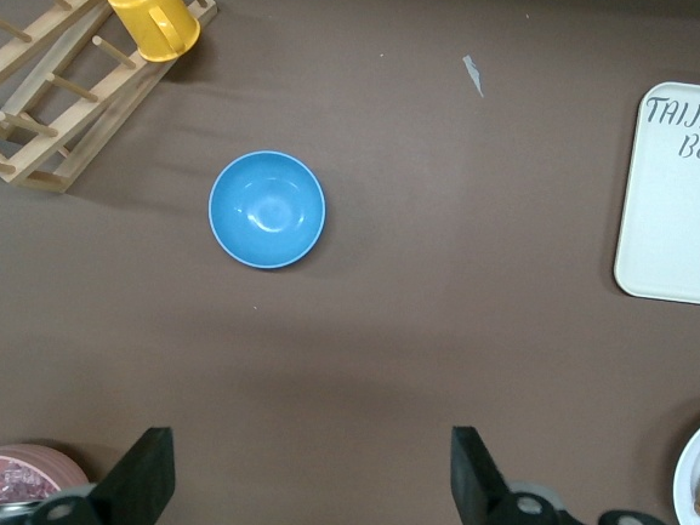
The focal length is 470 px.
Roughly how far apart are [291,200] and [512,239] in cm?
27.8

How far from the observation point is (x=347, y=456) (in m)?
0.606

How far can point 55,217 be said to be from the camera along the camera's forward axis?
1.929 ft

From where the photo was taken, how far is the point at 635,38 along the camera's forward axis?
57.1 centimetres

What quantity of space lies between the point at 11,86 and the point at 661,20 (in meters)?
0.803

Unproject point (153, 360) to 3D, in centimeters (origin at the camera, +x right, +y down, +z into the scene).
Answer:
(-25.3, 12.7, 60.0)

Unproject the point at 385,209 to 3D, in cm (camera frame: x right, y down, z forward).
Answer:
(4.4, -6.6, 58.6)

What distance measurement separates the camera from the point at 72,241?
0.590 meters

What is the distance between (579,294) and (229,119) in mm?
489

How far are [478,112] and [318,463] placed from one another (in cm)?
48.9

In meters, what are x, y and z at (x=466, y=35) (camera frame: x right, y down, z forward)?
(0.142, -0.277, 0.571)

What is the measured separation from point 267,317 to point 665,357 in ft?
1.666

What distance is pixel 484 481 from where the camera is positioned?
4.57 inches

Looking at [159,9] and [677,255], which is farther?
[677,255]

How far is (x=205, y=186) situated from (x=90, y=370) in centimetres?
28.3

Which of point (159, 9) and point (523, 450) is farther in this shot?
point (523, 450)

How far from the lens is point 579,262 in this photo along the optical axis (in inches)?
23.23

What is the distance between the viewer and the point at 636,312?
1.949ft

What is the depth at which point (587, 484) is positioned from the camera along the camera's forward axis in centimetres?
60.8

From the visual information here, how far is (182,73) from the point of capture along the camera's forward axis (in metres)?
0.575
